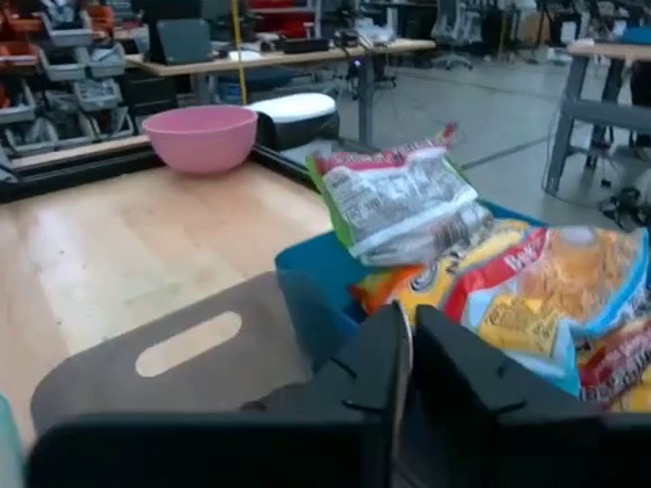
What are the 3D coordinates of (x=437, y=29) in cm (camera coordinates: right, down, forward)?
(151.4, -290.1, 581.8)

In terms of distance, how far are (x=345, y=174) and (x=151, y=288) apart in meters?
0.20

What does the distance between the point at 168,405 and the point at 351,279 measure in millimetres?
159

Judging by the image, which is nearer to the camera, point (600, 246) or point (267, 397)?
point (600, 246)

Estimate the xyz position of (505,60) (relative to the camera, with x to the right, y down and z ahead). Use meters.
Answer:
(2.484, -2.539, 5.876)

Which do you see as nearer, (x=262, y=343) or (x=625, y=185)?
(x=262, y=343)

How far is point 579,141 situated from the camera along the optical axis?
2672 mm

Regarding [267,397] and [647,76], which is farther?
[647,76]

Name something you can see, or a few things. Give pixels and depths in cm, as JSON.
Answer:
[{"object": "blue bin", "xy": [312, 292], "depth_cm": 25.6}]

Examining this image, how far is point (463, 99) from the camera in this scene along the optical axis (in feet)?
14.90

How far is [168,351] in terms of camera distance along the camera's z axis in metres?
0.32

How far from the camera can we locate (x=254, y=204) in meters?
0.54

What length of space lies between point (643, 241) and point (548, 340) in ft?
0.34

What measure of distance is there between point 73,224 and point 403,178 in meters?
0.39

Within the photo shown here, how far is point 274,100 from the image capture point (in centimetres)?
207.5

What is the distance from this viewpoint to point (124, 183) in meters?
0.62

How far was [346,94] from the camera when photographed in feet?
14.35

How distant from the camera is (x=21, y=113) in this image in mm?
1872
